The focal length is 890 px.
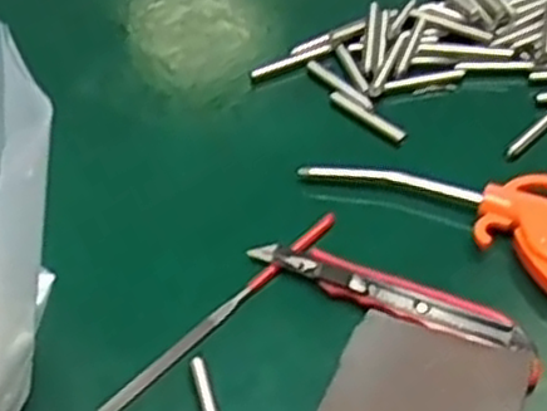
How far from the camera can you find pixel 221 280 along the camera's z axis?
46.0 centimetres

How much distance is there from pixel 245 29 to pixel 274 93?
7.8 centimetres

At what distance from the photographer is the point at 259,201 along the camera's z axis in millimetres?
496

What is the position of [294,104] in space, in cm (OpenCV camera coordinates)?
(1.3, -6.3, 55.9)

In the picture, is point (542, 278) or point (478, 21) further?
point (478, 21)

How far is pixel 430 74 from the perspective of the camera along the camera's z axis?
56.5cm

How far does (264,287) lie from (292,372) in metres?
0.052

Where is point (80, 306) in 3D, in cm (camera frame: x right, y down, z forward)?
(-9.7, 5.1, 44.8)

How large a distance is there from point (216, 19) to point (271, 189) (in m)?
0.182

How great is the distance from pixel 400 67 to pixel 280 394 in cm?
24.2

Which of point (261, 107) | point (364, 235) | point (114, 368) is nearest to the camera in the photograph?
point (114, 368)

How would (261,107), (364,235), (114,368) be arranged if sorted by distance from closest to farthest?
(114,368) < (364,235) < (261,107)

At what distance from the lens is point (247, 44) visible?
614mm

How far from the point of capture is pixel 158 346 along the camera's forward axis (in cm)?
43.4

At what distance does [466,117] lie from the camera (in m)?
0.541

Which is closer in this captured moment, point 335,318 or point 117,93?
point 335,318

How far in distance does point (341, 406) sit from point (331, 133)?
203mm

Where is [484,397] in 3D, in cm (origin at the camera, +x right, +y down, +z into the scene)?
(9.1, 8.2, 38.2)

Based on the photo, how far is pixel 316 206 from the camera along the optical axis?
497 mm

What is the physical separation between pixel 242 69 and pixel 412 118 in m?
0.123

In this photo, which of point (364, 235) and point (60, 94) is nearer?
point (364, 235)

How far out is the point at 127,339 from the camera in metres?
0.435

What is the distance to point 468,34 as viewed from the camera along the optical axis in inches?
22.90
